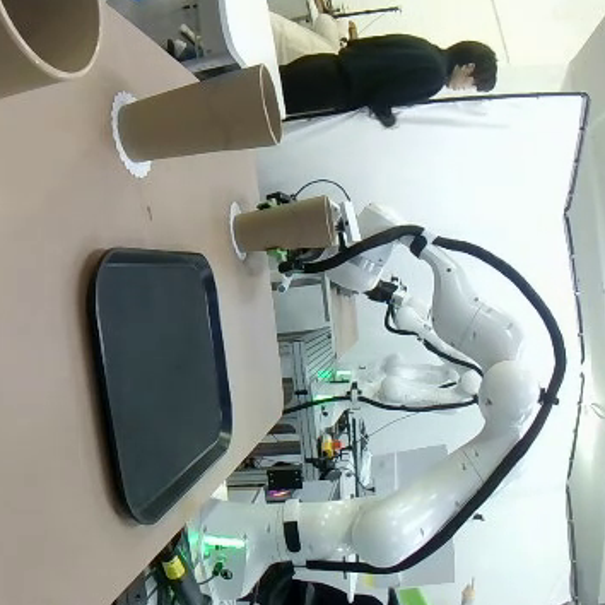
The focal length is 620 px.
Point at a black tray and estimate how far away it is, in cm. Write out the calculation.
Position in the image: (161, 370)
Opposite edges: (146, 251), (178, 498)
Size in pixels = sqrt((178 - 146)**2 + (498 - 251)**2) = 249 px
True size ~ 26.0 cm
Distance from the camera = focal length * true size / size in pixels = 620 * 26.0 / 249 = 64.7 cm
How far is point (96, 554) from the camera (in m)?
0.498
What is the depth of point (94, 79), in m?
0.546
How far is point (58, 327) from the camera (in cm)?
47.4
